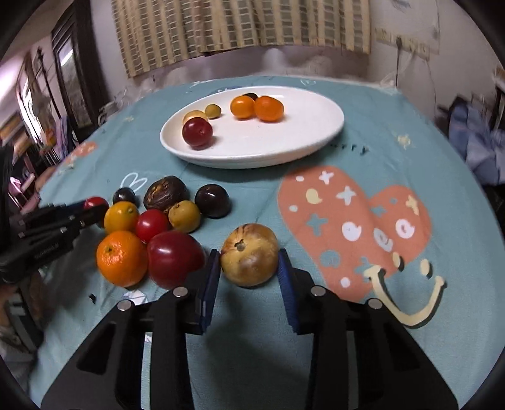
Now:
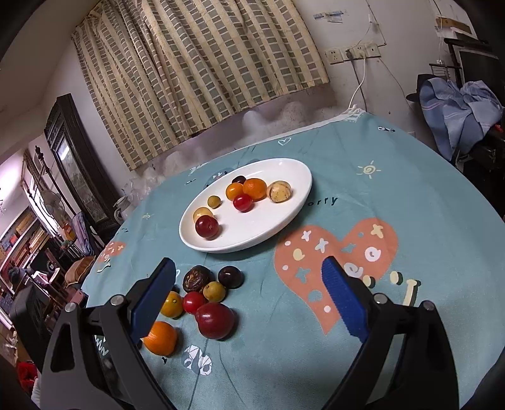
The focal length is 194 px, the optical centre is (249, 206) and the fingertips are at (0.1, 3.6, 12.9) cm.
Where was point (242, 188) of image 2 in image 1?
[253, 104]
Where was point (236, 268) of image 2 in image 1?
[224, 190]
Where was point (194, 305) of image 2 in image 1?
[151, 229]
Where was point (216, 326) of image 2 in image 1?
[175, 270]
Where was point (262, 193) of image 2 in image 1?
[277, 116]
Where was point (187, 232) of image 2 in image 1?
[170, 136]
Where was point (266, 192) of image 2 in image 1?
[282, 116]
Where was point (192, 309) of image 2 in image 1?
[146, 235]
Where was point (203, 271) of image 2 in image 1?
[176, 183]
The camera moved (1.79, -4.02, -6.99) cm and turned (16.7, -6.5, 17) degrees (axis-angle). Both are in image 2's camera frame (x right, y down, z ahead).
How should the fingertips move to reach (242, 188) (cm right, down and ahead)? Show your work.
Match in image 1: (253, 104)
Lens distortion: too large to triangulate
Estimated depth ≈ 36.0 cm
Right of the camera = (x - centre x) · depth / focal length = (242 - 249) · 36.0 / 194 = -1.3 cm
Down from the camera = (y - centre y) · depth / focal length = (188 - 206) · 36.0 / 194 = -3.3 cm
From the fingertips = (right, down, depth) - fingertips = (-1.3, -3.3, 36.0) - (0.1, 3.6, 12.9) = (-1.4, -6.9, 23.1) cm
Between the fingers? no
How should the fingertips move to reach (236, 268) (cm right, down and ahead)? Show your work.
Match in image 1: (224, 190)
Lens distortion: too large to triangulate
Estimated depth ≈ 23.4 cm
Right of the camera ≈ -1.6 cm
Down from the camera ≈ 7.8 cm
From the fingertips = (right, down, depth) - fingertips = (-1.6, 7.8, 23.4) - (0.1, 3.6, 12.9) = (-1.7, 4.2, 10.5) cm
Between the fingers? no
